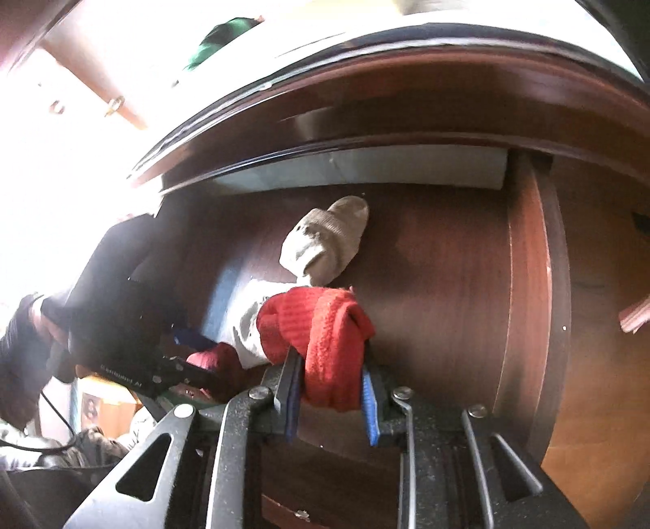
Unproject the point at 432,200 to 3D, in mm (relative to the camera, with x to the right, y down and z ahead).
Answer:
(84, -64, 180)

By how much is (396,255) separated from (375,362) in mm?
104

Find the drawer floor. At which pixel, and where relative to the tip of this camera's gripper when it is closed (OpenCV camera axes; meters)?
[439,265], offset (0.076, -0.047, 0.032)

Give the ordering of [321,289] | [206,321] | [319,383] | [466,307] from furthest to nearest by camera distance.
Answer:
[206,321]
[466,307]
[321,289]
[319,383]

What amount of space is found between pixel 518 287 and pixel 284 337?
14.7 cm

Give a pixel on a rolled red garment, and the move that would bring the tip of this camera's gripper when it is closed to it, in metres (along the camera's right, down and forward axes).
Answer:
(325, 325), offset (-0.002, -0.020, -0.037)

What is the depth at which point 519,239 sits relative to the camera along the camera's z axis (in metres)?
0.136

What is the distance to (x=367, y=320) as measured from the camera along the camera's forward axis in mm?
100

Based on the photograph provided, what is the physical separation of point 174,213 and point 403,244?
0.300 m

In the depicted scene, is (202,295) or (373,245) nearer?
(373,245)

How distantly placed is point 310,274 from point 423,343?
90mm

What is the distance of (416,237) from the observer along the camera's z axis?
0.578ft

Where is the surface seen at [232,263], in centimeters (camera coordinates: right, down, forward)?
(-10.4, -1.8, 25.6)

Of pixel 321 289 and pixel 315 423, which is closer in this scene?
pixel 321 289

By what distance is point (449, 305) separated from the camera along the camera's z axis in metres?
0.149

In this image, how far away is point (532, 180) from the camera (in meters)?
0.125

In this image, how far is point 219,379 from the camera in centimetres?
15.7

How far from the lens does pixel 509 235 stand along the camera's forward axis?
0.144 metres

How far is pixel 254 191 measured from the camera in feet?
0.933
